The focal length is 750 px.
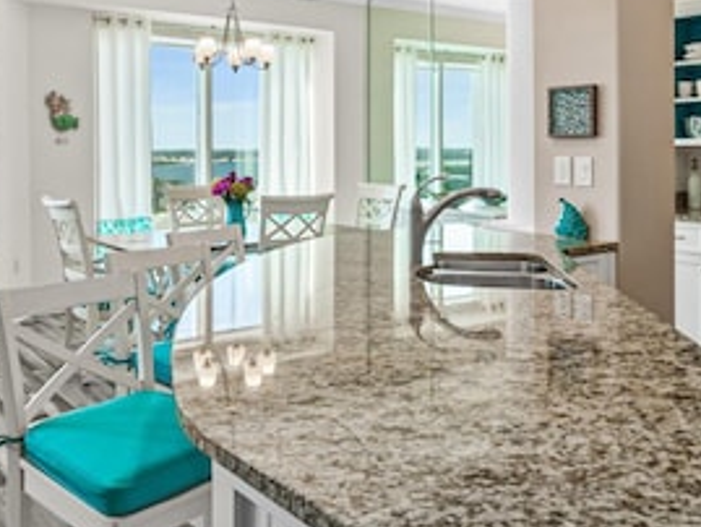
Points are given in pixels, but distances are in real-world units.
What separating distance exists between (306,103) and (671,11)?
3.84 meters

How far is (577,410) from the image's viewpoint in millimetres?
1145

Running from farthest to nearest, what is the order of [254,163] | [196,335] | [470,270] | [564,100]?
[254,163], [564,100], [470,270], [196,335]

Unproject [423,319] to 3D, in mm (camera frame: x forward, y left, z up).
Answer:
(1731, -156, -116)

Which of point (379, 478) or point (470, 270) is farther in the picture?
point (470, 270)

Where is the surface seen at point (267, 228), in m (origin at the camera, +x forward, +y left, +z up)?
(4.77, 0.55, 0.24)

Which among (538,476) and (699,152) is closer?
(538,476)

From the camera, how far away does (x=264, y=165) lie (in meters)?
6.47

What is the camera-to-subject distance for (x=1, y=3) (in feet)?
15.8

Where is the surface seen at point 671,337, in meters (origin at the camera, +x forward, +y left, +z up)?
(1.56, -0.62, -0.13)

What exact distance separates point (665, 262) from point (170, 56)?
424 centimetres

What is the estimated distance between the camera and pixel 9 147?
505 cm

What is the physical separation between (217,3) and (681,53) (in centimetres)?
337

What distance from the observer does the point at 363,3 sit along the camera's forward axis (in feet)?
22.0

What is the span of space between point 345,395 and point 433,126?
5988mm

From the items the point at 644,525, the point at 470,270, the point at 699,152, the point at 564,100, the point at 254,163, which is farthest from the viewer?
the point at 254,163

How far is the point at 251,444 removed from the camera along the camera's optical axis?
3.33 feet

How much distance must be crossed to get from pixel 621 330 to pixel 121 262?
4.03ft

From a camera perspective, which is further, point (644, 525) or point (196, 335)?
point (196, 335)

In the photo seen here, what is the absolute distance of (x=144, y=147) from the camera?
226 inches

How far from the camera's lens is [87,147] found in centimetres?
549

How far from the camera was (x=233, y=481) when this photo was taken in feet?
3.40

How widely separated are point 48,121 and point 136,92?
2.34ft
